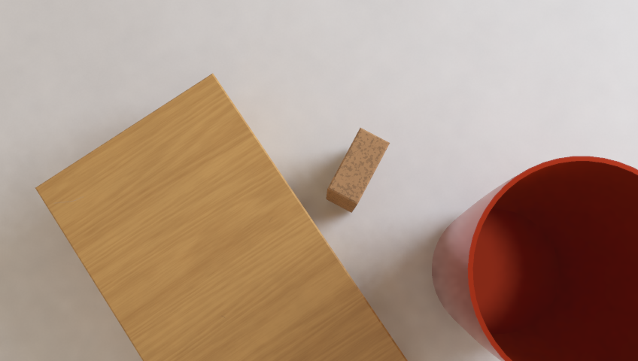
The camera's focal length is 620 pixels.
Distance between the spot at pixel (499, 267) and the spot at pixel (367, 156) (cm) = 11.1
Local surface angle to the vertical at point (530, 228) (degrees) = 90
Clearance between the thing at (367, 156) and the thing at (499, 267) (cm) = 4.7
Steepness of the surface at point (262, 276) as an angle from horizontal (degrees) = 0
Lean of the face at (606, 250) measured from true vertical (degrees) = 4
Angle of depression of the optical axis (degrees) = 82
